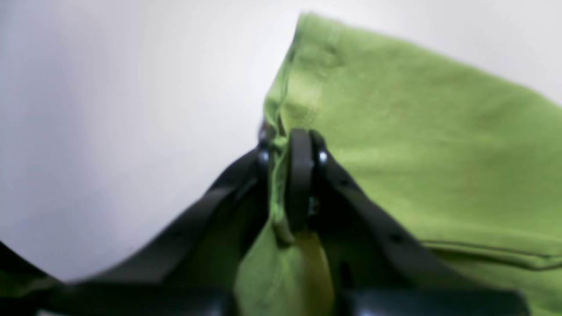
1. Range to the spot at column 66, row 187?
14.0 centimeters.
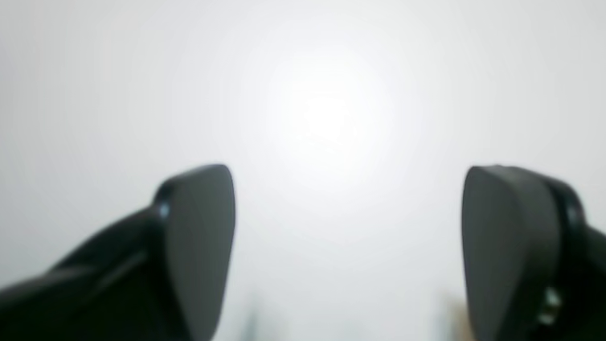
2. Range to the spot at column 307, row 200?
17.8 centimeters.
